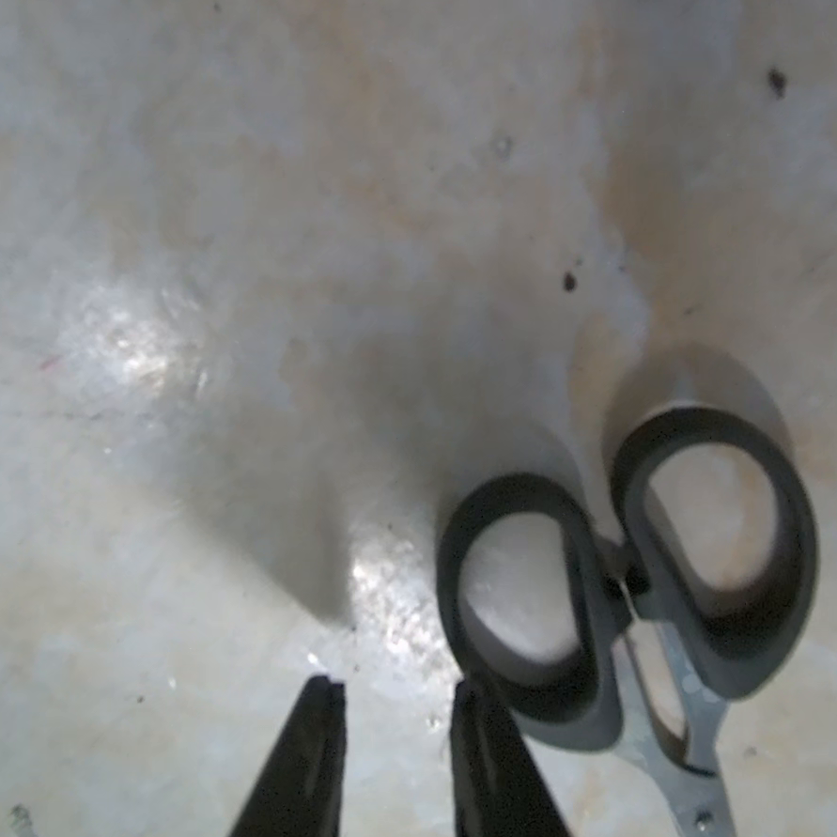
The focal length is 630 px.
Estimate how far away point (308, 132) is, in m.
0.083
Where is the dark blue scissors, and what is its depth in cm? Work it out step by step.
Location: (584, 709)
Endpoints: (437, 596), (775, 671)
Apparent size = √((775 - 437)² + (671 - 596)²) = 346 px
Physical size ≈ 5.8 cm
Distance from the camera = focal length × physical size / apparent size = 630 × 5.8 / 346 = 10.6 cm
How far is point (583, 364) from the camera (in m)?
0.094
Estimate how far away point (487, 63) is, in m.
0.082
